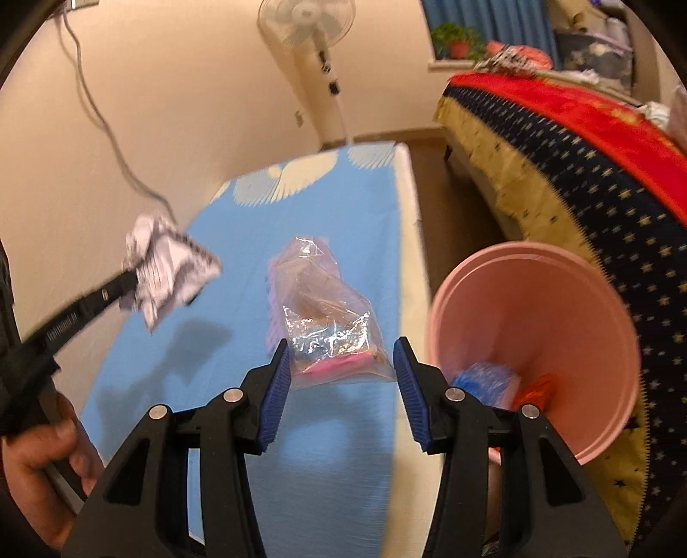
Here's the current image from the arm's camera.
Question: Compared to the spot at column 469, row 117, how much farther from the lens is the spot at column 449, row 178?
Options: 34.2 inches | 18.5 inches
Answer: 18.5 inches

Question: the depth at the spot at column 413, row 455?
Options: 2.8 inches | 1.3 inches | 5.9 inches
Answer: 5.9 inches

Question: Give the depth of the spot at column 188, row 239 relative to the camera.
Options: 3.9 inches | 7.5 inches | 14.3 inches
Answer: 7.5 inches

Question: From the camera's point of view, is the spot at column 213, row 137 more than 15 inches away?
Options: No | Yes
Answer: Yes

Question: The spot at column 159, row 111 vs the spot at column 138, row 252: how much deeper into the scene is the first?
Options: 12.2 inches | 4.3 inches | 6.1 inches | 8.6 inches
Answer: 8.6 inches

